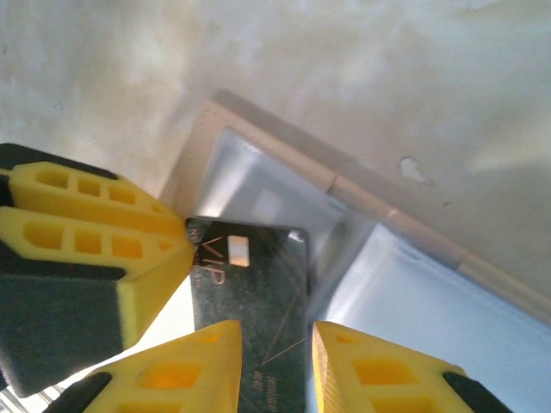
The surface at (153, 271) — depth? Answer in a sentence.
The surface at (153, 271) sits about 10.8 cm away.
From this vantage point, how far off is the surface at (64, 117)? Tell me briefly.
Depth: 17.8 cm.
Out of the surface at (405, 54) and the surface at (249, 84), which is closer in? Answer in a sentence.
The surface at (405, 54) is nearer the lens.
